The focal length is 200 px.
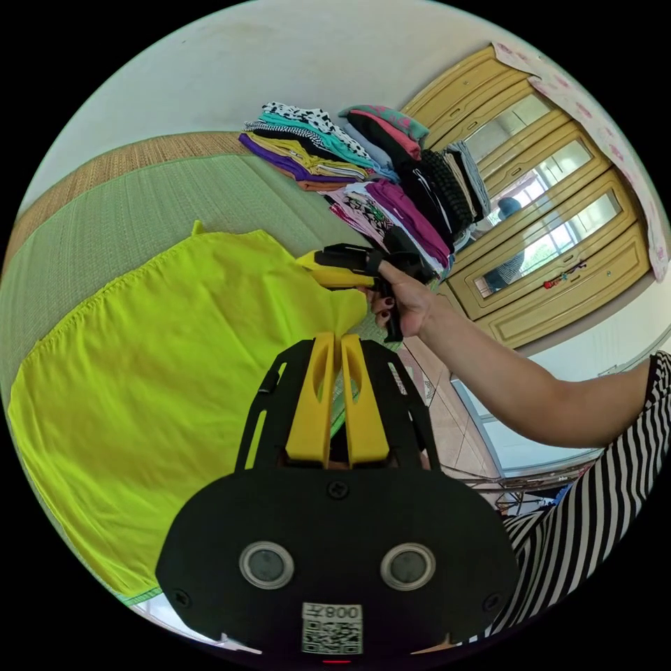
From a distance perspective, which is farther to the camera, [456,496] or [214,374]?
[214,374]

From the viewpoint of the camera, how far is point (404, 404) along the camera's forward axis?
78mm

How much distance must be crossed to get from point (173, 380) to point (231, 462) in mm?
119

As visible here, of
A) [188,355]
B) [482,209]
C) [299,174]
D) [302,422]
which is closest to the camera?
[302,422]

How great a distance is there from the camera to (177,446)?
0.523ft

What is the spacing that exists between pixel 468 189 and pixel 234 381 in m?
1.178

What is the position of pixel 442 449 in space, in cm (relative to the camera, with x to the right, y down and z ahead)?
(81.1, 84.1, 126.2)

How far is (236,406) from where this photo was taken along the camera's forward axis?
20.9 centimetres

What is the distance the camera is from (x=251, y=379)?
0.746 feet

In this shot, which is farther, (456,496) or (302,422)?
(302,422)

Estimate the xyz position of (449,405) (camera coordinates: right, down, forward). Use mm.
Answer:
(958, 561, 1479)

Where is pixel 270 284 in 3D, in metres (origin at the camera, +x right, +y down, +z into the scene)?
(-0.103, -0.085, 0.283)

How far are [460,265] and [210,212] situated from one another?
138.5cm

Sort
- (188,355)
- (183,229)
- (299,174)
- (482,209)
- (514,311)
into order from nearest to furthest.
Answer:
1. (188,355)
2. (183,229)
3. (299,174)
4. (482,209)
5. (514,311)

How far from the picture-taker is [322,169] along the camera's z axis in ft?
1.524

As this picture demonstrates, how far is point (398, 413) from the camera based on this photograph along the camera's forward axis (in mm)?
74

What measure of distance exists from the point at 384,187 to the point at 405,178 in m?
0.488

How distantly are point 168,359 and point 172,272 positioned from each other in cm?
12.7

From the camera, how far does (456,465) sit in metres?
1.299

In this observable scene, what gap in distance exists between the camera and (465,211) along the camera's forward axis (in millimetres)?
705

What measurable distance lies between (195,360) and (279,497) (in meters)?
0.223

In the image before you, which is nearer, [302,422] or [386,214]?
[302,422]

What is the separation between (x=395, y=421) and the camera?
71 mm
